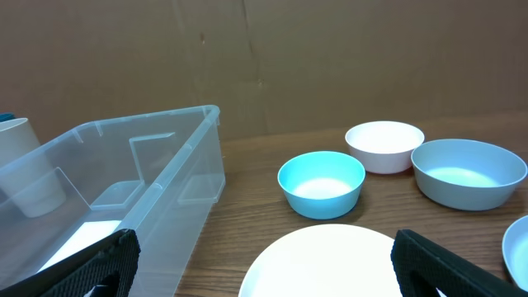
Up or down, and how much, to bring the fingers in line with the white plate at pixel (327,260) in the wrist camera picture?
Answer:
Down by 15.9 cm
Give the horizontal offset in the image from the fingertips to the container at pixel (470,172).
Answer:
Right by 30.2 cm
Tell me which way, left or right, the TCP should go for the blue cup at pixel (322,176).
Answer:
Right
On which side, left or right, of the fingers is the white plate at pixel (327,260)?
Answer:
Right
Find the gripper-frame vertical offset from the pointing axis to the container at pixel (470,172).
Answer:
Down by 12.2 cm
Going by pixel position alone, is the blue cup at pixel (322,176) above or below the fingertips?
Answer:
Above
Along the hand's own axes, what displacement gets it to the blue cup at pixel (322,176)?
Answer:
Right by 9.4 cm; down by 14.9 cm; forward by 29.8 cm
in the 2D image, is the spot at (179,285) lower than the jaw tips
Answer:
Yes
